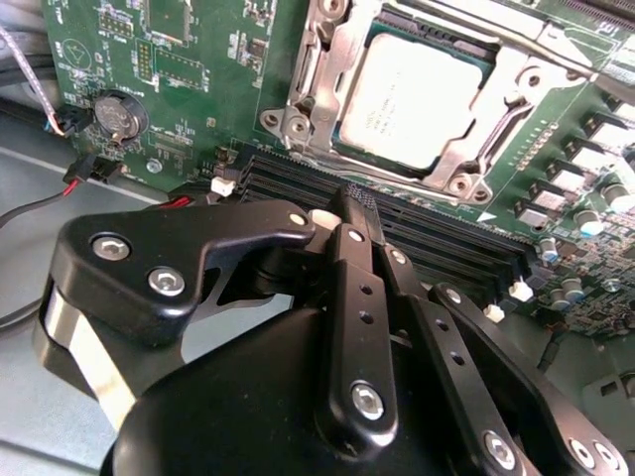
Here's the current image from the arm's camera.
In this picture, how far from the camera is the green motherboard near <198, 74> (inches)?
Maybe 6.1in.
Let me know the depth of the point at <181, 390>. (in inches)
Roughly 2.4in from the viewpoint.
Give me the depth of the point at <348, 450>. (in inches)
The camera is 2.4in from the point at <348, 450>.
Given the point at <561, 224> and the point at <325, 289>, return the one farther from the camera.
It's the point at <561, 224>.
